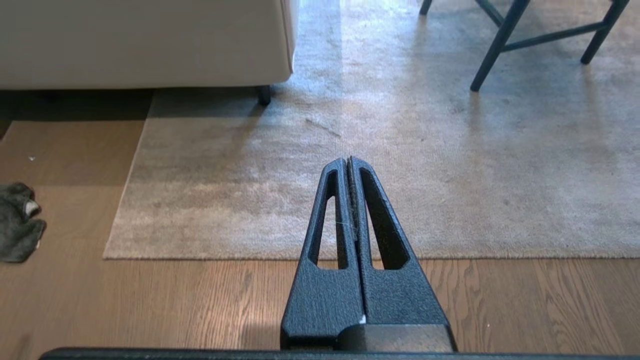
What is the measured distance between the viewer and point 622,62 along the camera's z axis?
98.0 cm

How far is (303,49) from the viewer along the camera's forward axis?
1024 millimetres

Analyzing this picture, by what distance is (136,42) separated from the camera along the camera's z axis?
0.662 metres

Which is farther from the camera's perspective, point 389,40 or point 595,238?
point 389,40

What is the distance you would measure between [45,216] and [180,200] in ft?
1.101

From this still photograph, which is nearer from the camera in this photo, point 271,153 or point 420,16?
point 271,153

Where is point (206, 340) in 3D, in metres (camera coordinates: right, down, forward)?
(-0.238, 0.325, 0.660)

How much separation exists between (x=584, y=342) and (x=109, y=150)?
1.207 m

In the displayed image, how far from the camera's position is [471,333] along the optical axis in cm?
65.0

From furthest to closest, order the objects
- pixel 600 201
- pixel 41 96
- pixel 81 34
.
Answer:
pixel 41 96 → pixel 600 201 → pixel 81 34

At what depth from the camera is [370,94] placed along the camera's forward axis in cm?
93.8

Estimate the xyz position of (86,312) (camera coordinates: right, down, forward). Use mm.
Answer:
(-507, 280, 690)

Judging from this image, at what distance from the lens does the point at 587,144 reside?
851 mm

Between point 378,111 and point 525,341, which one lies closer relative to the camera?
point 525,341

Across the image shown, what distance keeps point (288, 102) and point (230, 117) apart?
0.169 meters

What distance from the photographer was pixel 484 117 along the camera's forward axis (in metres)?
0.893

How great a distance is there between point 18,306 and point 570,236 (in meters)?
1.246

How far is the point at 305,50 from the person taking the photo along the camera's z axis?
3.356 feet

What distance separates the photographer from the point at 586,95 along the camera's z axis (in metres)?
0.925

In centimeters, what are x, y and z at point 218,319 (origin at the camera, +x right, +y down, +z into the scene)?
(-21.8, 28.9, 67.8)

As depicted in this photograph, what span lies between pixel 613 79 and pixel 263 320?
46.78 inches

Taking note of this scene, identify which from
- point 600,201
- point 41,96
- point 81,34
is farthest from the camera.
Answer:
point 41,96

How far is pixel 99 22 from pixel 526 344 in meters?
1.059
